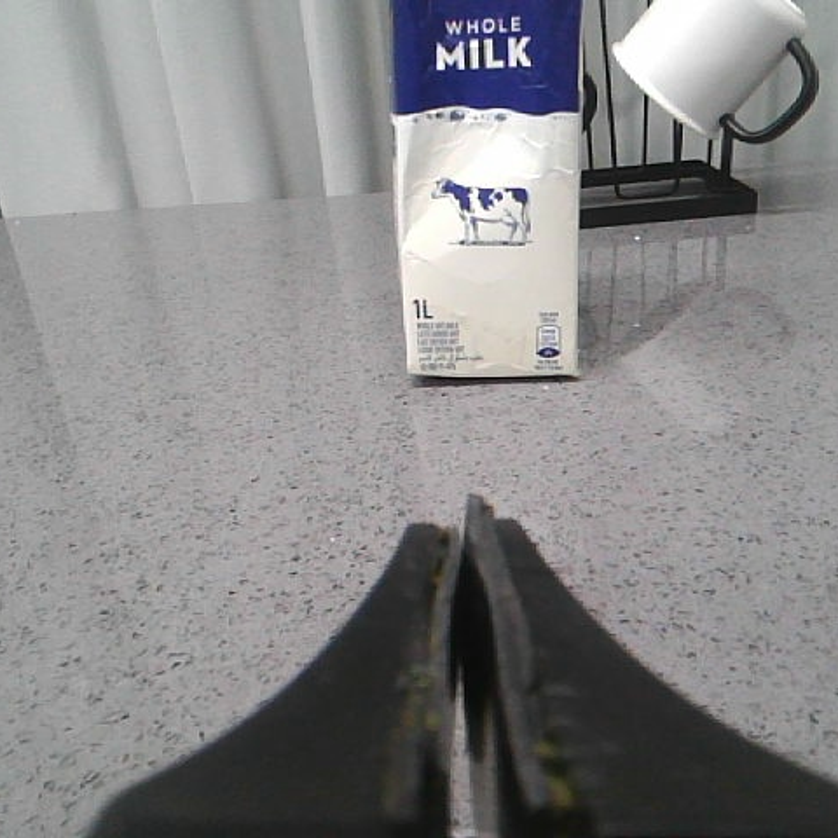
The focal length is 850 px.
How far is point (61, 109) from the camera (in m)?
0.729
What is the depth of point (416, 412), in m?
0.349
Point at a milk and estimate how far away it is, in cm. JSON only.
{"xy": [484, 68], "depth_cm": 31.5}
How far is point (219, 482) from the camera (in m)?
0.310
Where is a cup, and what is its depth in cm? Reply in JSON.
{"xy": [697, 56], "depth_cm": 52.0}
